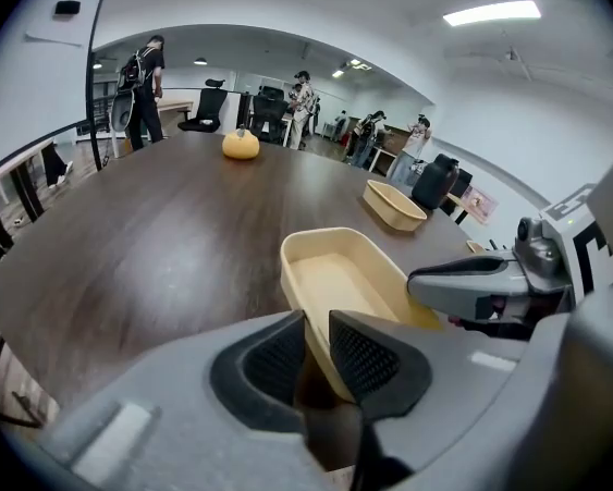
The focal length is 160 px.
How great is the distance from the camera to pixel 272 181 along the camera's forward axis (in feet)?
1.114

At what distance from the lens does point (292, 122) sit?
2715 millimetres

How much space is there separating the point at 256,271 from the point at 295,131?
3555 millimetres

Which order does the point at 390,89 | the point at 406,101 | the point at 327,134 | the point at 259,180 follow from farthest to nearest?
the point at 327,134 → the point at 390,89 → the point at 406,101 → the point at 259,180

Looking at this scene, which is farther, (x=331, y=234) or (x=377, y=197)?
(x=377, y=197)

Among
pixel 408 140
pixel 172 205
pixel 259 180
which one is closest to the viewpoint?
pixel 172 205

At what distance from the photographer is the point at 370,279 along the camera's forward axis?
0.544 feet

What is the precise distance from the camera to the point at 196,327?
117 millimetres

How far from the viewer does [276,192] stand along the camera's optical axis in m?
0.307

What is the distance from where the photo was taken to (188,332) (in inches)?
4.39

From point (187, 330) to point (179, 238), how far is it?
0.364 feet

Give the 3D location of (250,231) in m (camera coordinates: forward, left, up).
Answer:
(0.214, 0.074, 0.018)

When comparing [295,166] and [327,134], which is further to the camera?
[327,134]

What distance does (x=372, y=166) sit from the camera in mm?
3620

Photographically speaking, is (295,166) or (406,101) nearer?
(295,166)

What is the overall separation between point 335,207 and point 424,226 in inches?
11.29

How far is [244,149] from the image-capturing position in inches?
14.51

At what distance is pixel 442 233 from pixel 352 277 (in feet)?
1.497

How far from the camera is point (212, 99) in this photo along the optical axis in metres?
1.801

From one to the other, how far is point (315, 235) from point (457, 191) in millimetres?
3200

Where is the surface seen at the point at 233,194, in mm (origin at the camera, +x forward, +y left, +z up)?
(264, 127, 87)

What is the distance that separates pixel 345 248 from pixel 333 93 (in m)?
7.035

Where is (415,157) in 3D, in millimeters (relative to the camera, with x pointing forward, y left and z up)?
(2175, -1804, 1455)
